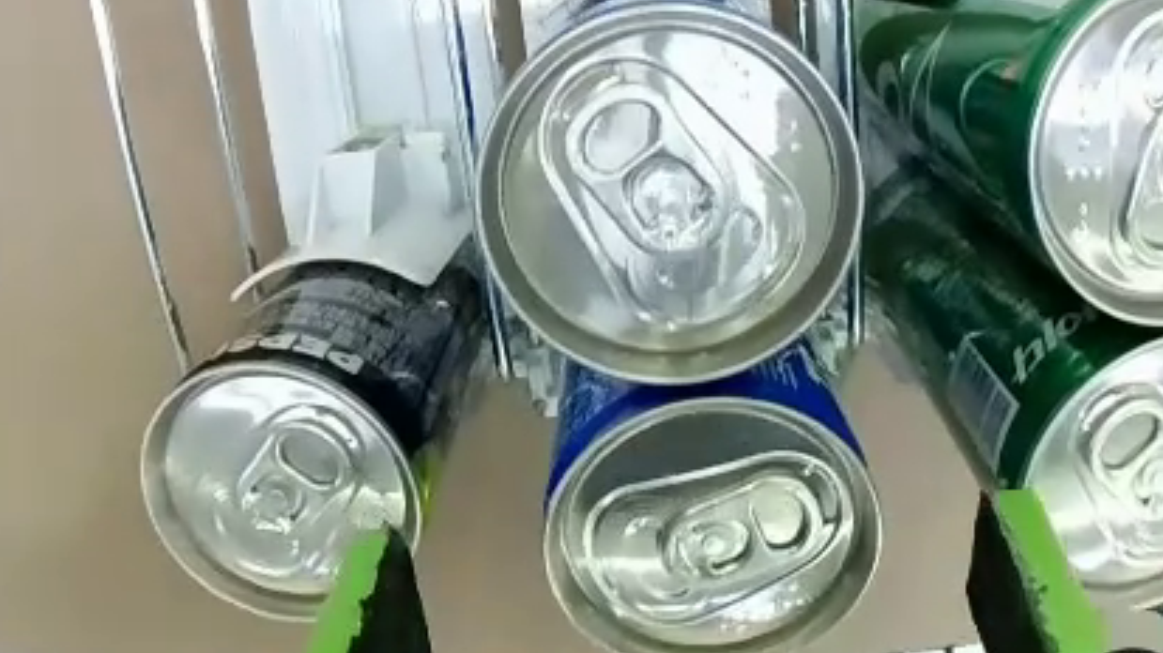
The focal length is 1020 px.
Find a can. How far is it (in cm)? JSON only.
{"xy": [668, 164], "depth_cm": 13.1}
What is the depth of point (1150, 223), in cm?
13.1
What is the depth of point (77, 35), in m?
0.266
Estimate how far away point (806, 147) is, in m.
0.130
